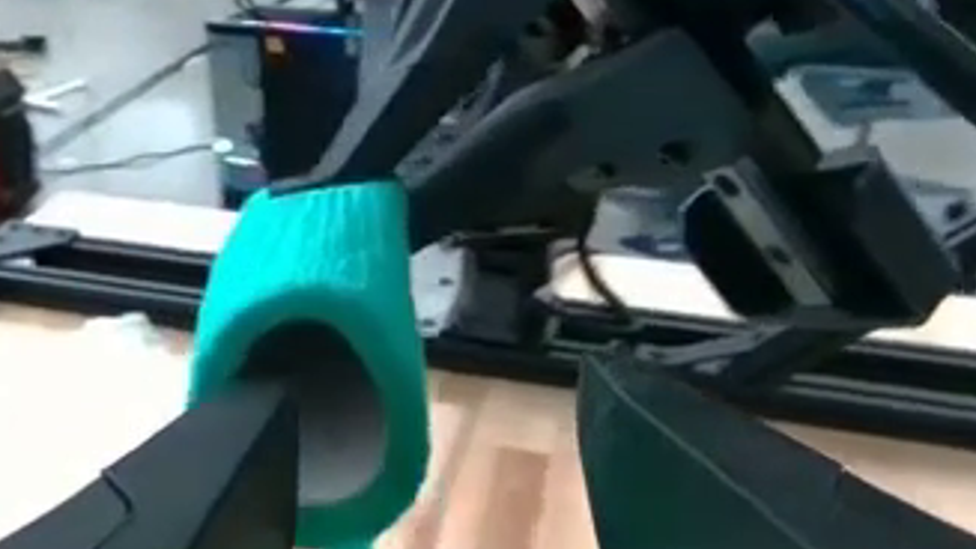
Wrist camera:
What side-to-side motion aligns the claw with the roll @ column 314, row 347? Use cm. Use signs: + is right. -1.5
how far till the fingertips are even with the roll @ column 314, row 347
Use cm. 1.6
